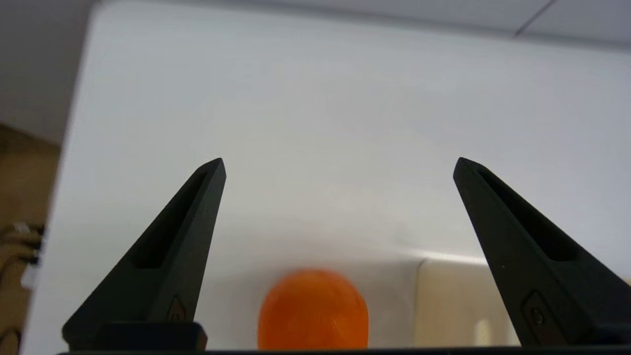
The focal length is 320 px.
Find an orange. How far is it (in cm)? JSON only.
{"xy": [314, 312], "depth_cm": 18.6}
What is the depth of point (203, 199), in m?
0.099
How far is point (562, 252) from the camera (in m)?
0.080
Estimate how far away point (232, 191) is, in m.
0.266
